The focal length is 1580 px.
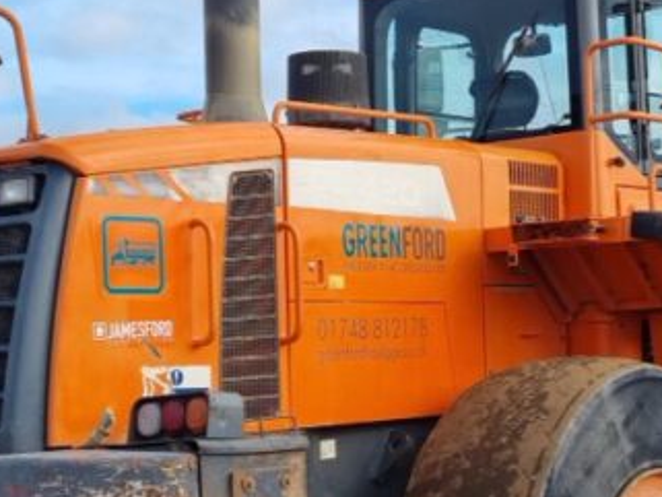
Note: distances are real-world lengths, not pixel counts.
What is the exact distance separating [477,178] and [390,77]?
1181mm

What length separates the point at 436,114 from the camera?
21.4ft

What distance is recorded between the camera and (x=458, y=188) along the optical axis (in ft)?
18.5

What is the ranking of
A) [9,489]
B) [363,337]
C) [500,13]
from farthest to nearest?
1. [500,13]
2. [363,337]
3. [9,489]

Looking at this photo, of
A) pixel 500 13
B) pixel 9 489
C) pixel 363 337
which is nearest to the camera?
pixel 9 489

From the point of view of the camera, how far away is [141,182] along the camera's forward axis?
4.80 metres

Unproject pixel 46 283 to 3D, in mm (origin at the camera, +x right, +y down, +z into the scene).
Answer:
(-814, 102, 4606)

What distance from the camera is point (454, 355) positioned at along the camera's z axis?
219 inches

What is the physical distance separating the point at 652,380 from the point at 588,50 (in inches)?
54.9

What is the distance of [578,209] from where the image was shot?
19.5 ft

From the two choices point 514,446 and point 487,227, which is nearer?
point 514,446

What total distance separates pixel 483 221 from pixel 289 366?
1.08m

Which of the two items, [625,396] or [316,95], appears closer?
[625,396]

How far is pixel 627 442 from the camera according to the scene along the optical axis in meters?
4.98

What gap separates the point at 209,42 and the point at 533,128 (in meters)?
1.36

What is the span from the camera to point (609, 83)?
242 inches

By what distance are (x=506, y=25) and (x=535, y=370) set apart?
178 cm

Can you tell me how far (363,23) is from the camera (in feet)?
22.6

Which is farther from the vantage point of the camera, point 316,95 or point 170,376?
point 316,95

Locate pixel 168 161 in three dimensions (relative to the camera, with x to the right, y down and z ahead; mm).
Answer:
(-492, -261, 4867)

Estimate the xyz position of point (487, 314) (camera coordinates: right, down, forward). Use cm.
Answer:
(57, 24, 570)

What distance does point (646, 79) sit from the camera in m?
6.29

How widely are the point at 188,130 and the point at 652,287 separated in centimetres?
187
